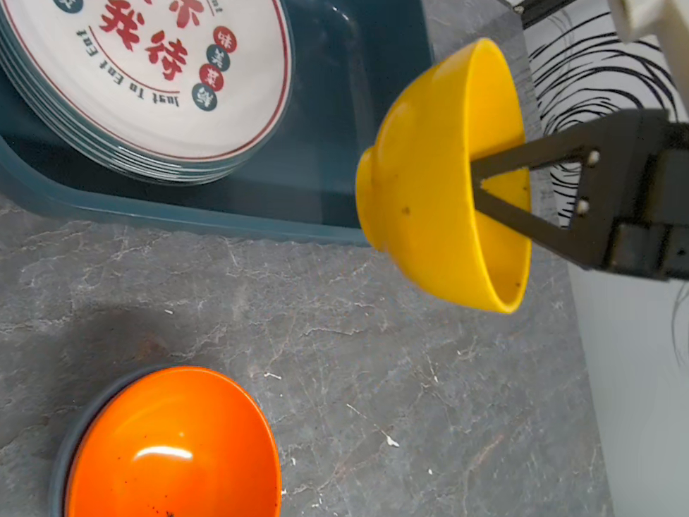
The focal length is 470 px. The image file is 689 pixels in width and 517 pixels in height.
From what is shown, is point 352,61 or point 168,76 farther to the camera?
point 352,61

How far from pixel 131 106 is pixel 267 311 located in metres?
0.162

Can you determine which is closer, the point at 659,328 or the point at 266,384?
the point at 266,384

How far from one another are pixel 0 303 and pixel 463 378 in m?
0.426

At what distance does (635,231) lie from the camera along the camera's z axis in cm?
23.0

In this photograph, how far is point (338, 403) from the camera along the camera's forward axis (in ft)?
1.240

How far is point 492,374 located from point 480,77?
37.2 centimetres

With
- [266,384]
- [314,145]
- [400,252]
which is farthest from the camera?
[314,145]

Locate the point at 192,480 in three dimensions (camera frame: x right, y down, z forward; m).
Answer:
(-0.088, 0.121, 0.257)

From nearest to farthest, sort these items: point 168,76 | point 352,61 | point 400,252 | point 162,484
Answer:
point 400,252 → point 162,484 → point 168,76 → point 352,61

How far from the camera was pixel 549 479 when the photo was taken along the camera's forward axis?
593 millimetres

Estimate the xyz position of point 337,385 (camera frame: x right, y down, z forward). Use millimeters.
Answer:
(-9, 94, 380)

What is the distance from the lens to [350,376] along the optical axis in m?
0.393

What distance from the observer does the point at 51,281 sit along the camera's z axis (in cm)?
23.3

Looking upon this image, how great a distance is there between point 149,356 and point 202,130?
136 millimetres

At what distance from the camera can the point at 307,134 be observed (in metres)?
0.404

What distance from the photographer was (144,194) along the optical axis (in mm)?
282

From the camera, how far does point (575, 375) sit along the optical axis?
2.284ft

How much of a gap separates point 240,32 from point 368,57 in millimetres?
166

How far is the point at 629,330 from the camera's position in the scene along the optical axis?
0.747 metres

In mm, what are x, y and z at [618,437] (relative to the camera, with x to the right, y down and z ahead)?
(351, 228, 744)

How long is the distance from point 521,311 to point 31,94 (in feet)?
1.840

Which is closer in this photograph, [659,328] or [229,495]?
[229,495]
